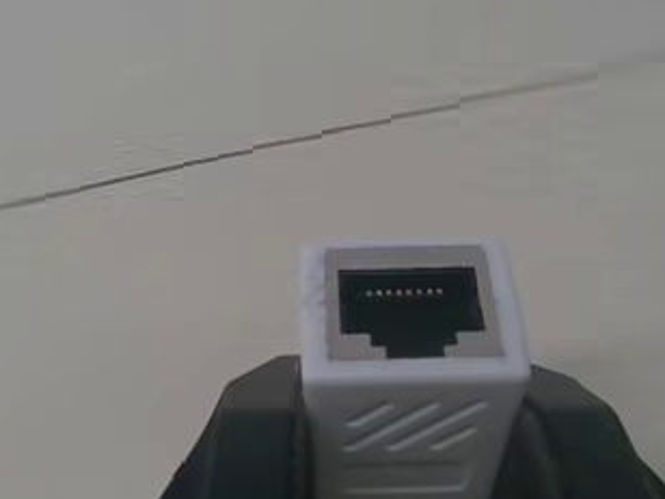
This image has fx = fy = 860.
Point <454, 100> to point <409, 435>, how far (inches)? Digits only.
4.1
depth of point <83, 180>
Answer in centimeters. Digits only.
16.2
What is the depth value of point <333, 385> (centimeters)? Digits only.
7.7
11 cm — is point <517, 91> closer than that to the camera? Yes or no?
No
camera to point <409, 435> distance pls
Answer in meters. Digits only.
0.081
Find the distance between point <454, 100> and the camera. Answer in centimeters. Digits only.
17.2
